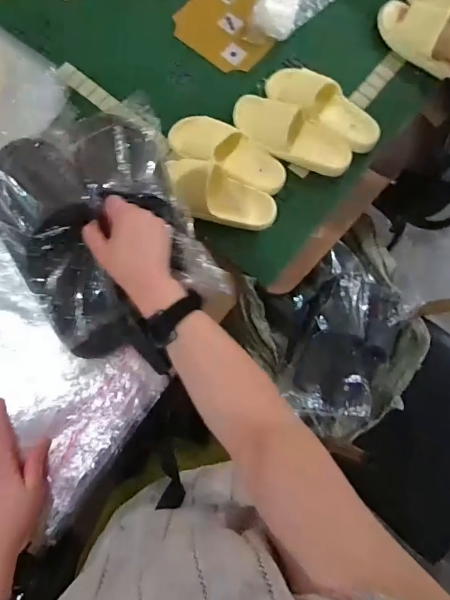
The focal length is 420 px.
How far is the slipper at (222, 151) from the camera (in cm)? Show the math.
Opposite edges: (171, 127), (286, 176)
Actual size across the line of sight ≈ 25.5 cm
Size in pixels = √((286 − 171)² + (176 − 127)²) = 125 px
Distance from the camera = focal length × actual size / size in pixels = 420 × 25.5 / 125 = 85.7 cm
